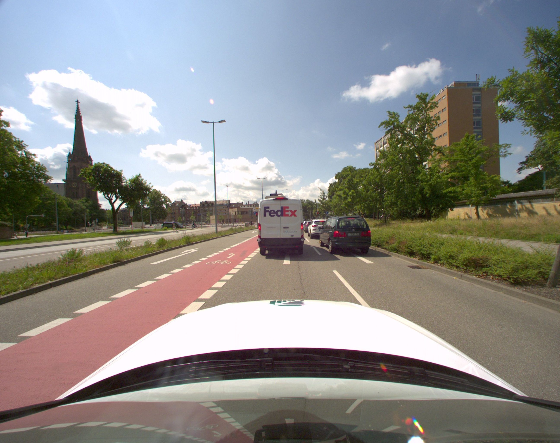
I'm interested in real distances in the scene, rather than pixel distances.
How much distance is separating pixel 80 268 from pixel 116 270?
0.90 metres

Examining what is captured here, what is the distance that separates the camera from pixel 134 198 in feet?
113

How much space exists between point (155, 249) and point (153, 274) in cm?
522

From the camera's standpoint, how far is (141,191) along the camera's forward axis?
3590cm

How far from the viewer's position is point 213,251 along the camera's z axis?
1080 centimetres

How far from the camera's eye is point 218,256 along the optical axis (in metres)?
9.28

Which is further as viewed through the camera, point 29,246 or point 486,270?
point 29,246

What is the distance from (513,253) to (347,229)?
193 inches

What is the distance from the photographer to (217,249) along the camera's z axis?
11659 mm

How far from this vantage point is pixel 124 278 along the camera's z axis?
5874mm

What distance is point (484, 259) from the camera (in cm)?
534

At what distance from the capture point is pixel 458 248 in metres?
6.05

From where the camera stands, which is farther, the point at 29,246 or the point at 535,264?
the point at 29,246

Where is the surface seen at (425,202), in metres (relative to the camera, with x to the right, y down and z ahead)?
(16.47, -2.06, 24.44)

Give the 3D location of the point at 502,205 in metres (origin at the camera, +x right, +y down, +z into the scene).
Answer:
(25.97, -1.70, 24.90)

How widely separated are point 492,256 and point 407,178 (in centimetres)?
2374

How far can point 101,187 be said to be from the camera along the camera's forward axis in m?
31.7

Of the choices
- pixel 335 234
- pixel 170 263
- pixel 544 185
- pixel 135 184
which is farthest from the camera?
pixel 135 184

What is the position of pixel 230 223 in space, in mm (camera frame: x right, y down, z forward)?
(-18717, 1067, 73799)

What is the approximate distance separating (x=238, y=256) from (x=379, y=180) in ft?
75.2

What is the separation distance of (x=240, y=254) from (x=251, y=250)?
3.82 feet

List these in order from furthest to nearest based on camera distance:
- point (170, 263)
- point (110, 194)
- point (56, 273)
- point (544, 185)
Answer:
point (110, 194), point (544, 185), point (170, 263), point (56, 273)

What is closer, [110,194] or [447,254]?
[447,254]
